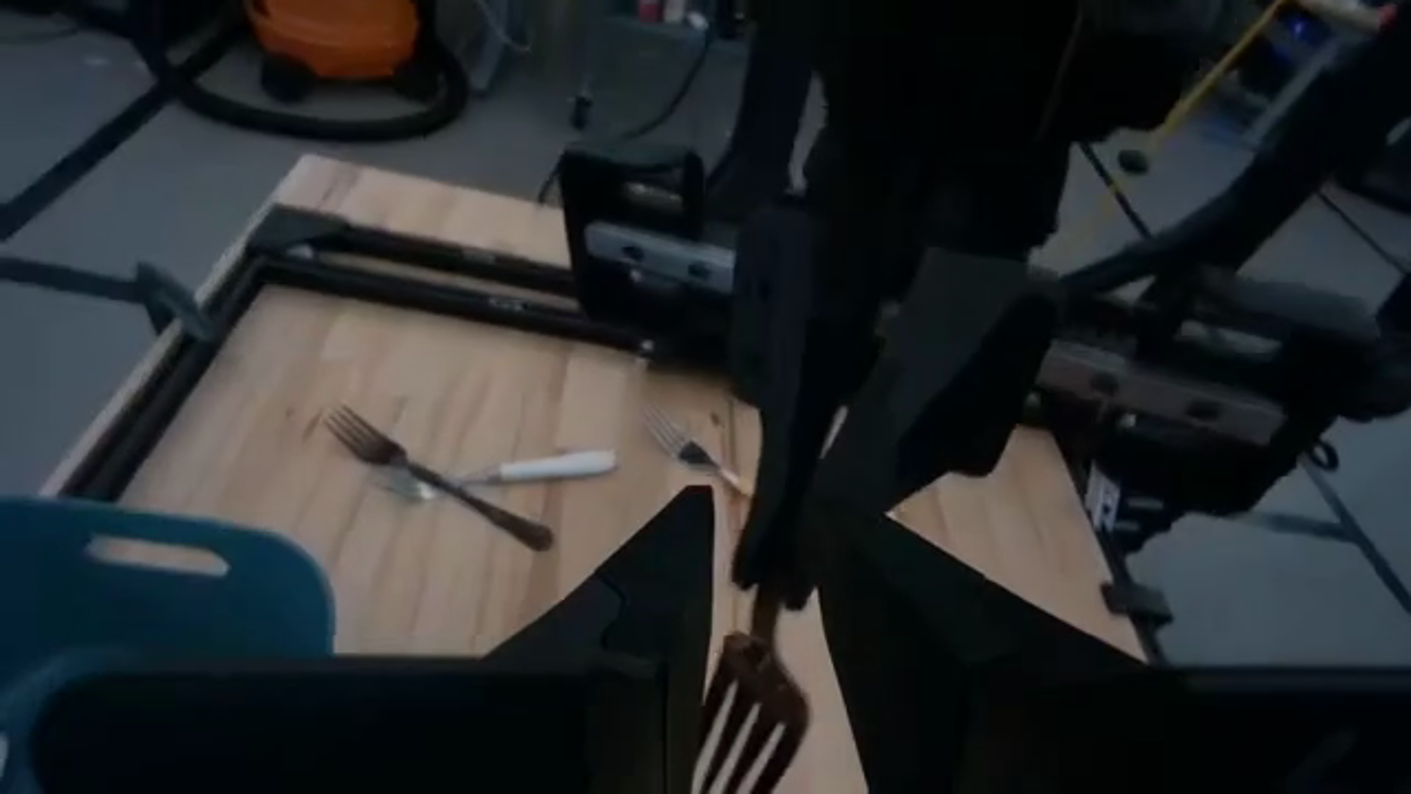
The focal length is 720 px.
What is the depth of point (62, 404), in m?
1.345
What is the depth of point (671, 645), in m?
0.062
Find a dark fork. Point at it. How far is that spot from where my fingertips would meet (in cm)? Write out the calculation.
Where the fingertips would meet: at (776, 529), depth ≈ 11.0 cm
Dark fork: at (369, 444), depth ≈ 49.4 cm
Ahead = object depth - fingertip depth = 49.4 - 11.0 = 38.4 cm
Right of the fingertips ≈ -24.7 cm
Down from the fingertips ≈ 0.8 cm
Straight-line distance = sqrt(ahead^2 + right^2 + down^2) = sqrt(38.4^2 + (-24.7)^2 + 0.8^2) = 45.7 cm
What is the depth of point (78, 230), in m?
1.643
